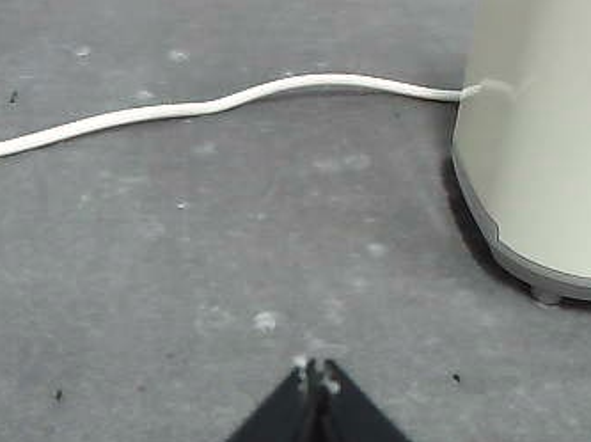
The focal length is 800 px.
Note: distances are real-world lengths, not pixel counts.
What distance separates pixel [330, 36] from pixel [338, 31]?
approximately 0.012 m
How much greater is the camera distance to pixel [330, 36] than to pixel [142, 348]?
approximately 0.302 m
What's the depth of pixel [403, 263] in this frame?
approximately 0.365 m
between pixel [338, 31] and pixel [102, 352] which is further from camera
pixel [338, 31]
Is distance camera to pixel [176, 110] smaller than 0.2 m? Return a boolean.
false
